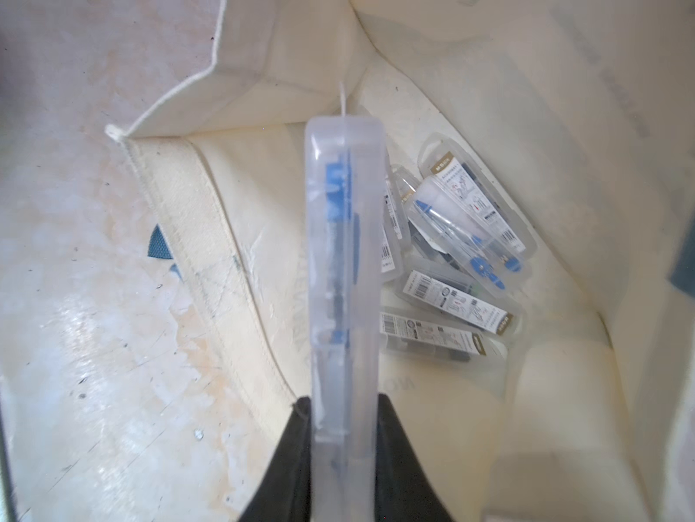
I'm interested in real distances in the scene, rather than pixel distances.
- Euclidean distance point (480, 281) to point (372, 480): 26 cm
- point (414, 240) distance from point (36, 369): 32 cm
- range to point (480, 281): 30 cm
- point (54, 205) distance to camera: 25 cm
- point (149, 278) z-depth: 26 cm
- point (36, 369) camera distance: 21 cm
